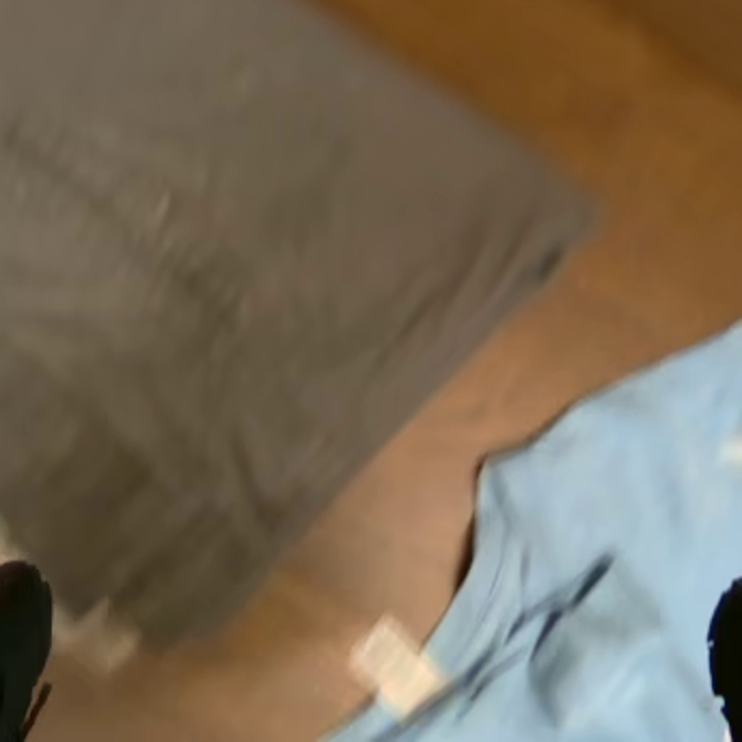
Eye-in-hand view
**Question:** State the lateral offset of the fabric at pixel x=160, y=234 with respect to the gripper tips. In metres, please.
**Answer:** 0.092 m to the left

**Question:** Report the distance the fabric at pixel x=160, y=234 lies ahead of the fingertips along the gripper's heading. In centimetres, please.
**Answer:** about 20.9 cm

